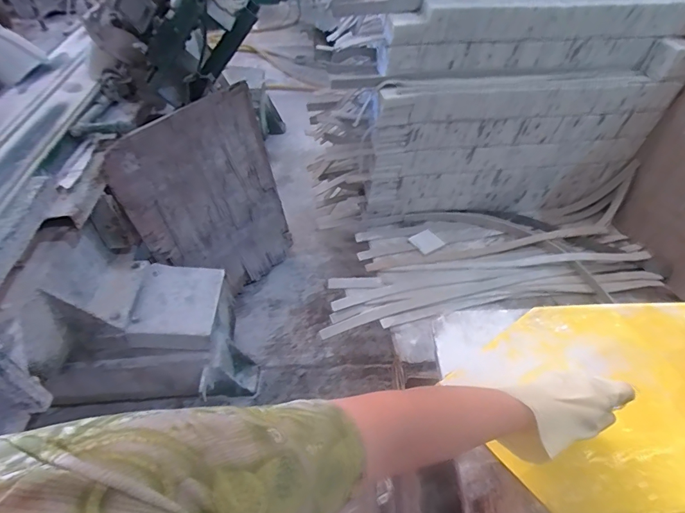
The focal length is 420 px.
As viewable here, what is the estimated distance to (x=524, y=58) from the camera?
135.4 centimetres

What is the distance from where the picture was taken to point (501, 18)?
127.8 centimetres

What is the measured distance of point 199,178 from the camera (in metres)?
1.429

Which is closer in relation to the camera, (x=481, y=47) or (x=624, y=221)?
(x=481, y=47)

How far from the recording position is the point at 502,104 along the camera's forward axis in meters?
1.358

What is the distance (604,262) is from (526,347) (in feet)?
3.396

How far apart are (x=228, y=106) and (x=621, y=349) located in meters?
1.324

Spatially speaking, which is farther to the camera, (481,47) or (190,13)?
(481,47)

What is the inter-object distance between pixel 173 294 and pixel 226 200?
406 mm

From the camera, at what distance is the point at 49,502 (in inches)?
6.20

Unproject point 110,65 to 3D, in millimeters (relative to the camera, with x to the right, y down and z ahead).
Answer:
(-777, -642, 1444)

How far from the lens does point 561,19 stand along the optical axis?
1.288m

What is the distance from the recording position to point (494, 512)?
483 millimetres

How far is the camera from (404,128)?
1.397m

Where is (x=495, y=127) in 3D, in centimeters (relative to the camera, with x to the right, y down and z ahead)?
(53.2, -44.9, 141.9)

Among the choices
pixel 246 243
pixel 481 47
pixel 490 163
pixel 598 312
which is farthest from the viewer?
pixel 246 243

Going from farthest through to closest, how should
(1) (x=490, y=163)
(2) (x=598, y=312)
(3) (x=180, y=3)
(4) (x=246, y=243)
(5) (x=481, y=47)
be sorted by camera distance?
(4) (x=246, y=243), (1) (x=490, y=163), (5) (x=481, y=47), (3) (x=180, y=3), (2) (x=598, y=312)

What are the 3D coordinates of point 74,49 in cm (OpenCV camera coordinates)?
(-98.8, -76.8, 160.0)

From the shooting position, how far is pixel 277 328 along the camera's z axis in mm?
1648

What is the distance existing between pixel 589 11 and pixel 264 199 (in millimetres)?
1285

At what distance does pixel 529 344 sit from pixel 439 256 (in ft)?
2.958

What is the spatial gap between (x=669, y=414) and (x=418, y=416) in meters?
0.446

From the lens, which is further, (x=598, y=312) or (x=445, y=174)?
(x=445, y=174)
